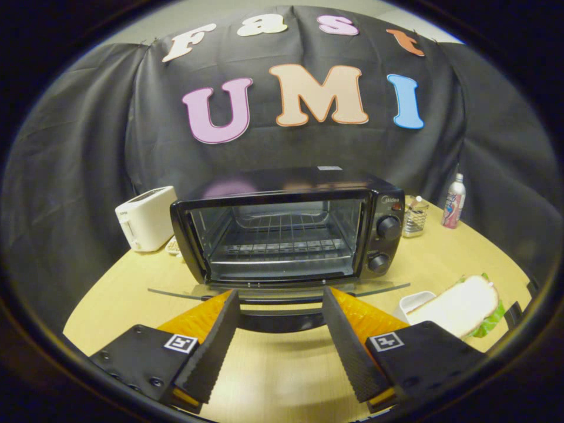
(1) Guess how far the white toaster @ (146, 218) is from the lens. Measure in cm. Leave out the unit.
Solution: 45.1
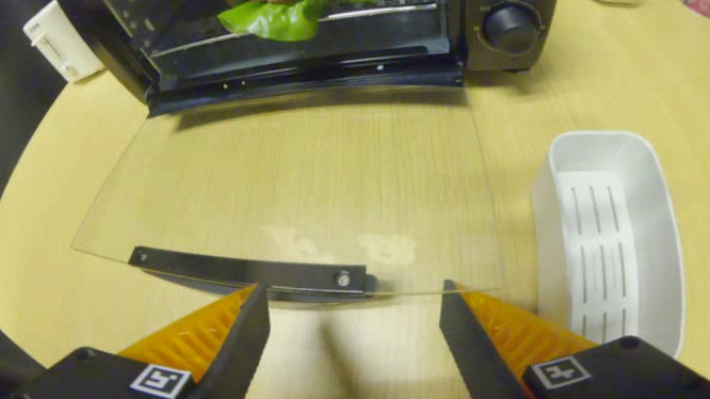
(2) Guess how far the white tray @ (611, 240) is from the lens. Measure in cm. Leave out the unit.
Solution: 17.1
